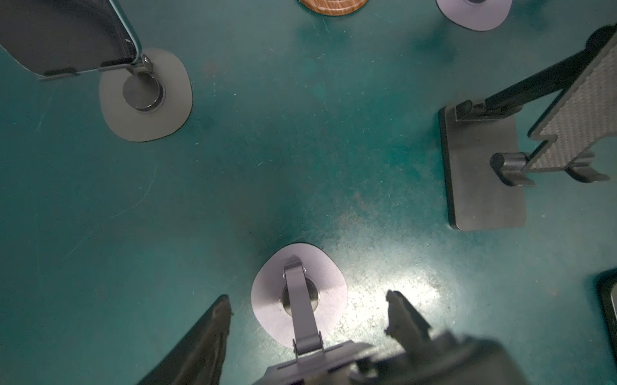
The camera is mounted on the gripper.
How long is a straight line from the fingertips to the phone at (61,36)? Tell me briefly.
Approximately 7.9 inches.
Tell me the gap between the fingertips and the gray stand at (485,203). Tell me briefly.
roughly 8.1 inches
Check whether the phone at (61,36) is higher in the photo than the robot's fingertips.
Yes.
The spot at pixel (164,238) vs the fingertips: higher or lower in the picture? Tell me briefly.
The spot at pixel (164,238) is higher in the picture.
